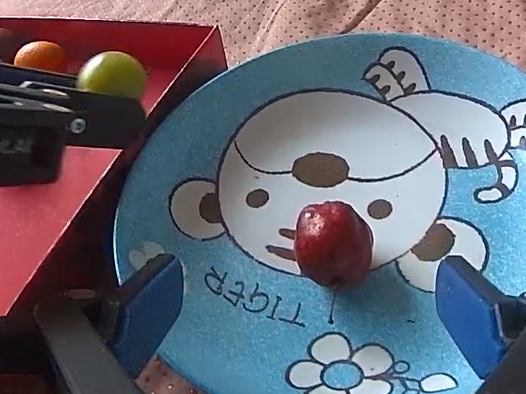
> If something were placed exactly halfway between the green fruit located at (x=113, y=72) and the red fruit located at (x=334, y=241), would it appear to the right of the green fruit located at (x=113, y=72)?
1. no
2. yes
2
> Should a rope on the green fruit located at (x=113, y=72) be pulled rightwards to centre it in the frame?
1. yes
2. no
1
